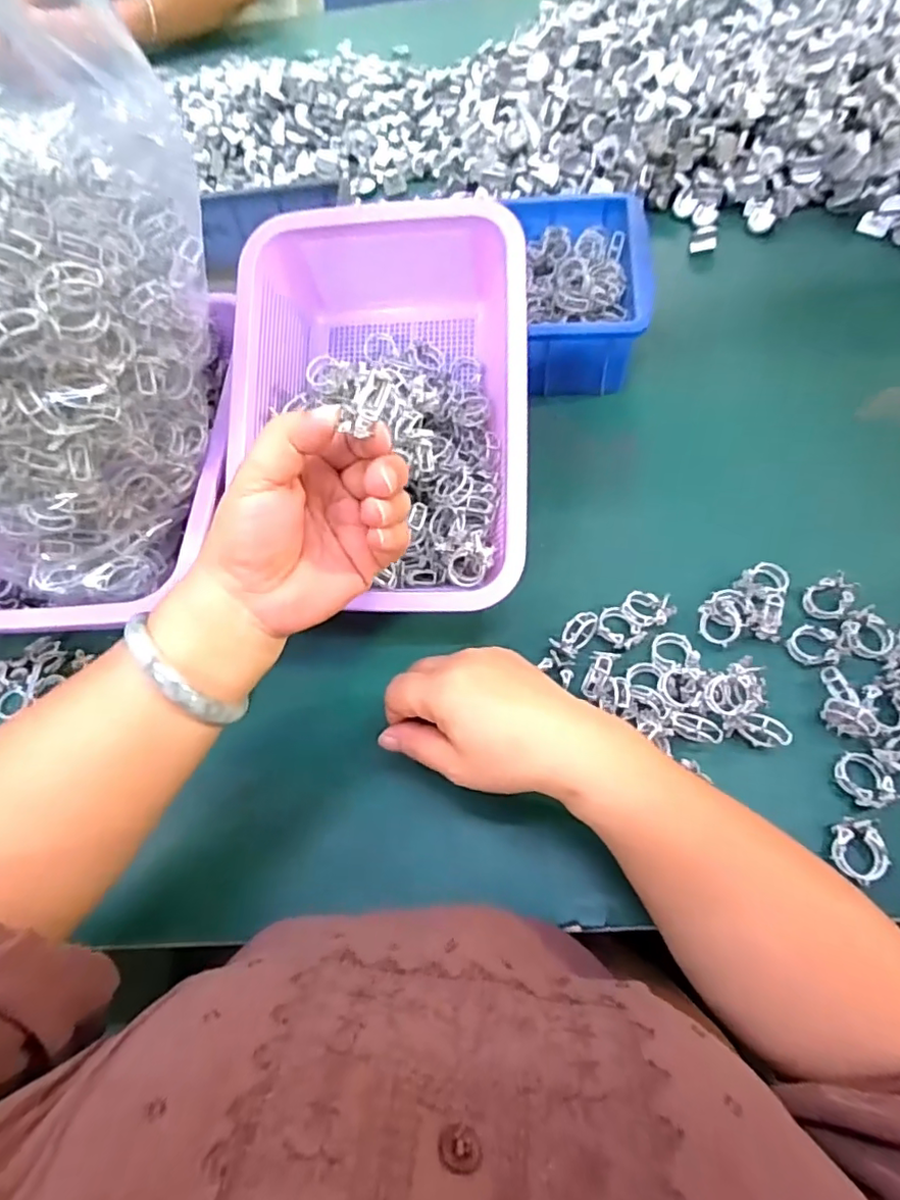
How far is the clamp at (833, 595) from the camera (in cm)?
39.1
